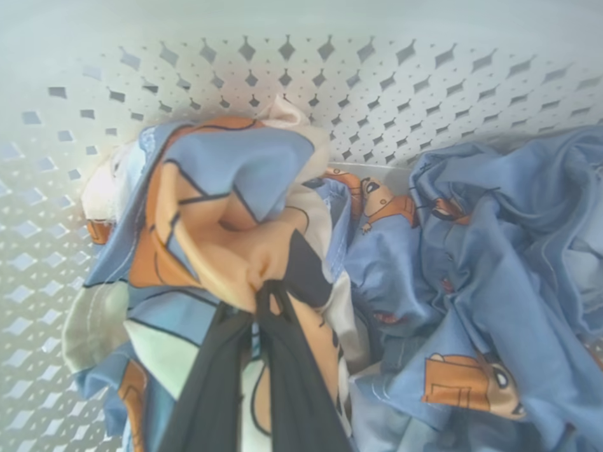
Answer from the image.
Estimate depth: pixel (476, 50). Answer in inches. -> roughly 3.6 inches
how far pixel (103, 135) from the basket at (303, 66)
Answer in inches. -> roughly 3.3 inches
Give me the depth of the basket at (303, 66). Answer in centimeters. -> roughly 9.9 centimeters
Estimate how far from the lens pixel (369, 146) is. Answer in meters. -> roughly 0.157 meters
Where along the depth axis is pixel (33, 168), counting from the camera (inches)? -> roughly 4.2 inches
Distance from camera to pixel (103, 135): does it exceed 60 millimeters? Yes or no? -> yes
